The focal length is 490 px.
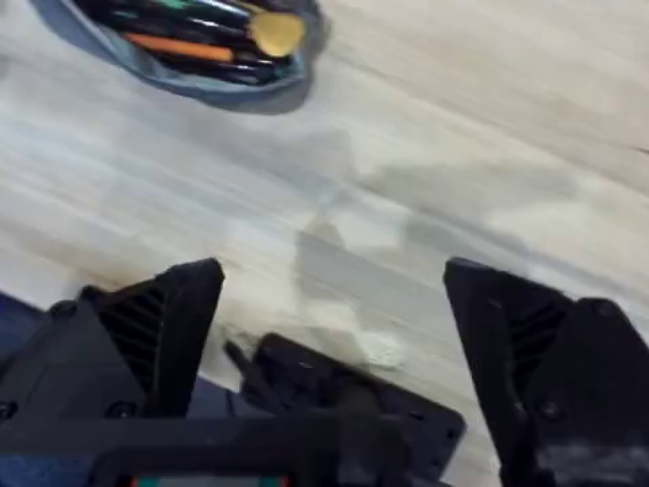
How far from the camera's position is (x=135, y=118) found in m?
0.433

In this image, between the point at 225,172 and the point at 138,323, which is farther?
the point at 225,172

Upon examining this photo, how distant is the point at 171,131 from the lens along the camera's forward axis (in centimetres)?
43.2

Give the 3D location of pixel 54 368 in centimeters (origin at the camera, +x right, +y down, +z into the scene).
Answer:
(-6.5, 3.0, 12.0)

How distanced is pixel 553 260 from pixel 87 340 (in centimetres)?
39.4

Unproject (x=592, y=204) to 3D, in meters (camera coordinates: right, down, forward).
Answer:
(0.228, -0.033, 0.416)

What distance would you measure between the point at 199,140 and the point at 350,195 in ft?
0.461

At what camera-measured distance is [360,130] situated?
42.0 centimetres

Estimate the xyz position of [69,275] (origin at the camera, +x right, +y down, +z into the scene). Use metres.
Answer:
(-0.235, 0.029, 0.460)

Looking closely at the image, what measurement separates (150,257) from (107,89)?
0.497 feet

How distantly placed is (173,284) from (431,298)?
313mm

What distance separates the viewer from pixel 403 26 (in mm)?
406

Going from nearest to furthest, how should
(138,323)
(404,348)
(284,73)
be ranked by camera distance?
(138,323), (284,73), (404,348)

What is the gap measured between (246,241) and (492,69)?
10.06 inches

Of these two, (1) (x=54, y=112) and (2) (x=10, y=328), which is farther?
(2) (x=10, y=328)

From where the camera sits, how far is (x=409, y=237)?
43.1 centimetres

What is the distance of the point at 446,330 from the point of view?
442mm

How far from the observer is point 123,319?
0.469 ft

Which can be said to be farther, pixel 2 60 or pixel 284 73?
pixel 2 60

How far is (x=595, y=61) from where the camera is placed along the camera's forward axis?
1.309 feet

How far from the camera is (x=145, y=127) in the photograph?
17.07 inches

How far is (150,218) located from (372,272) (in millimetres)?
204

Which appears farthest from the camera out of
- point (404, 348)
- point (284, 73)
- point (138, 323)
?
point (404, 348)
